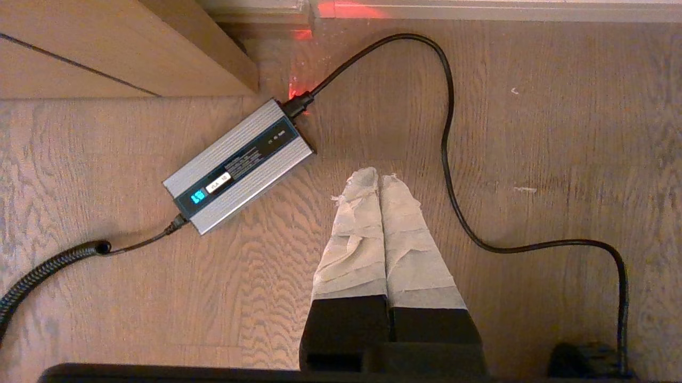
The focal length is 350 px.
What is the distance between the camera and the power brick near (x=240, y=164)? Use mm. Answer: Roughly 509 mm
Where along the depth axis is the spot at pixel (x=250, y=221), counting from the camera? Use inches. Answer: Roughly 22.4 in
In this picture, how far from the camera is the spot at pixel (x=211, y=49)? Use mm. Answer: Roughly 361 mm
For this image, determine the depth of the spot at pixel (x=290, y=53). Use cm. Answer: Roughly 54.7 cm
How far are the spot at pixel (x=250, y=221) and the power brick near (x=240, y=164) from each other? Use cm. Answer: Roughly 10.7 cm
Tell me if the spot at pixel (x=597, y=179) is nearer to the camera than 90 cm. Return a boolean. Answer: True
